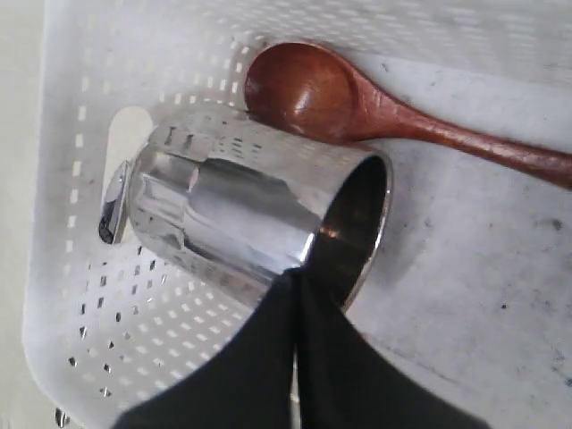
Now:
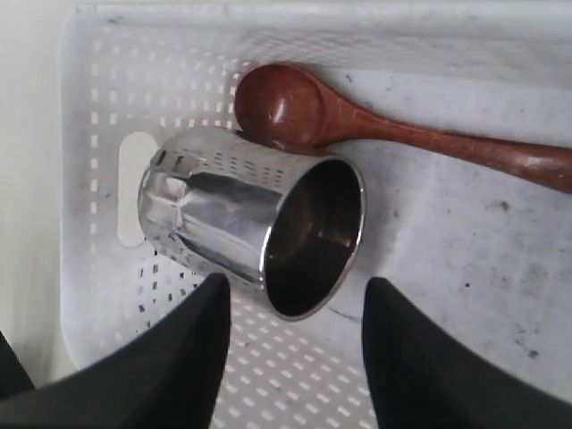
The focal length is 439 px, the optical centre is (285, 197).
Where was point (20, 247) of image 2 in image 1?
out of view
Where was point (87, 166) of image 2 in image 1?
[70, 144]
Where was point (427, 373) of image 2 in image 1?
on the gripper
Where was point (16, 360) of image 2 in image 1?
out of view
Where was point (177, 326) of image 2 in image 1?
on the gripper
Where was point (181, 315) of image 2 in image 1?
on the gripper
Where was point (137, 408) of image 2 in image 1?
on the gripper
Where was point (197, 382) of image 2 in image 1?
on the gripper
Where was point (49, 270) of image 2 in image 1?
out of view
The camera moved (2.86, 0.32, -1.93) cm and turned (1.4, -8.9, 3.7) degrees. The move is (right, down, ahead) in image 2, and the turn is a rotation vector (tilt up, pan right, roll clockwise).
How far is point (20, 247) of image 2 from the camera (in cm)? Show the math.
Same point in image 1: out of view, so can't triangulate
Depth by eye ≈ 44.7 cm
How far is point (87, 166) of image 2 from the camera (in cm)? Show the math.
Same point in image 1: (70, 144)
Lens distortion: small
With the camera's turn undone = (70, 144) rotated by (-1.4, 8.9, -3.7) degrees = (147, 169)
Disparity in x = 147 - 87 = 60 px
Pixels from centre = 147 - 285 = -138 px
Depth = (focal length × move right - pixels from centre × move ahead) / disparity = (439 × 2.86 - (-138) × (-1.93)) / 60 = (1255.54 - 266.34) / 60 = 989.2 / 60 = 16.5 cm
